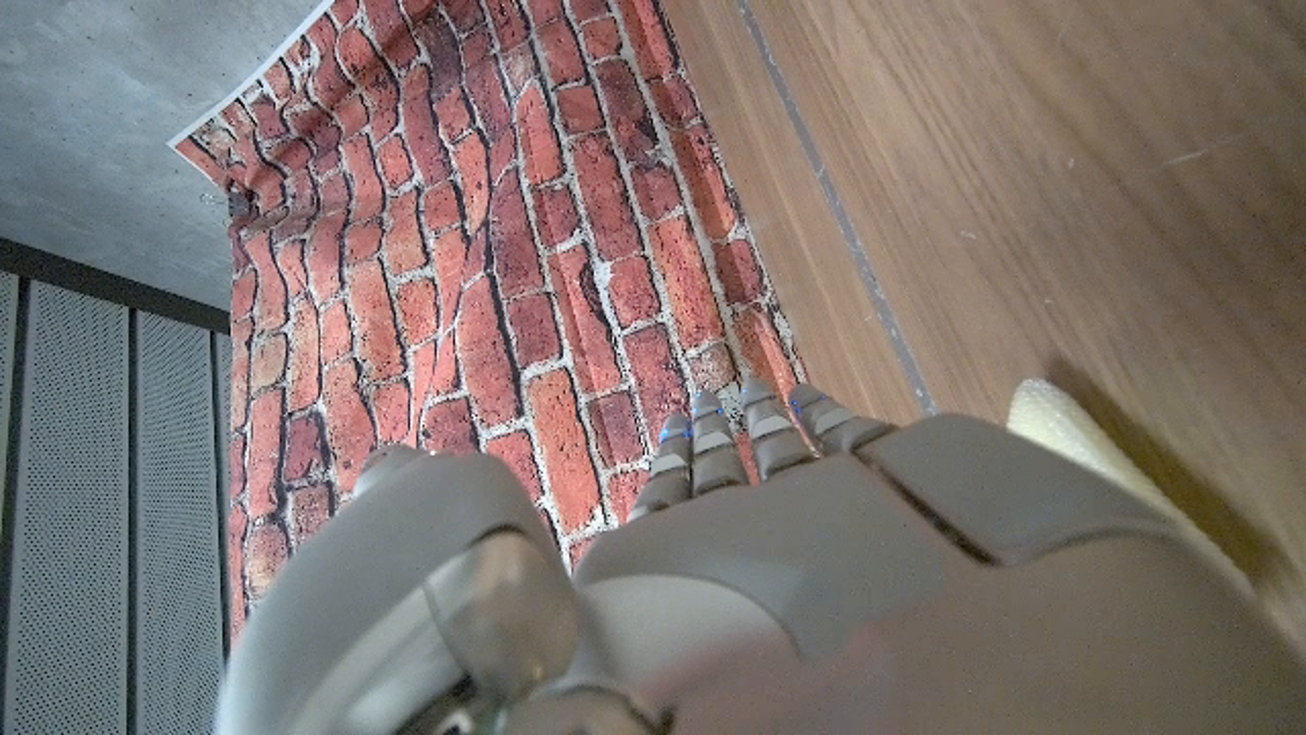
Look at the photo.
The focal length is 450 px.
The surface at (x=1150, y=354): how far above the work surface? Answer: Its height is 0.000 metres.
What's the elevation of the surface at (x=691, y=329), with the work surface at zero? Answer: It's 0.113 metres up.
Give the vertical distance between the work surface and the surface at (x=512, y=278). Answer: It's 0.313 metres up.
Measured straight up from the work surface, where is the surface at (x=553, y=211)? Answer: Its height is 0.238 metres.
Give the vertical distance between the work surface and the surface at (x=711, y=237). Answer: Its height is 0.049 metres.
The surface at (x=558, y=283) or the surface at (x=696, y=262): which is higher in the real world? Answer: It's the surface at (x=558, y=283).
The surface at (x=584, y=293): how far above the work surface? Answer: Its height is 0.230 metres.
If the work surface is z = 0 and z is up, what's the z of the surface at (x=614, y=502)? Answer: It's 0.265 metres up.
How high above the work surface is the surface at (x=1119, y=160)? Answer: Its height is 0.000 metres.
